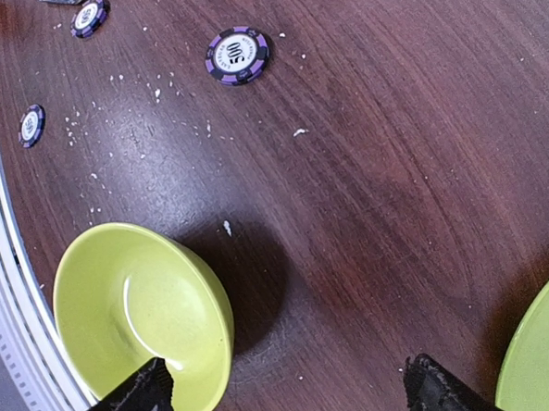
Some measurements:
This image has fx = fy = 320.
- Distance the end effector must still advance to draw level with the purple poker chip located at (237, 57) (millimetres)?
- about 135 mm
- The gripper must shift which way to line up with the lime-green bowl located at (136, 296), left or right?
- left
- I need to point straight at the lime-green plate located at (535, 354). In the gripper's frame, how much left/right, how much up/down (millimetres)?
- 159 mm to the right, 55 mm down
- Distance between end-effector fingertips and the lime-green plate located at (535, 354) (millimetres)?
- about 171 mm
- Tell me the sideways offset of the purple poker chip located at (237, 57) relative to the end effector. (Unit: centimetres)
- 3.1 cm to the left
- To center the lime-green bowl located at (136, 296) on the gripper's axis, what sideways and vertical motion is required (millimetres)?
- 95 mm to the left, 35 mm down
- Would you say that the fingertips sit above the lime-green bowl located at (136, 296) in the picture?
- no
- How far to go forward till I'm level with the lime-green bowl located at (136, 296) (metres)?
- about 0.079 m
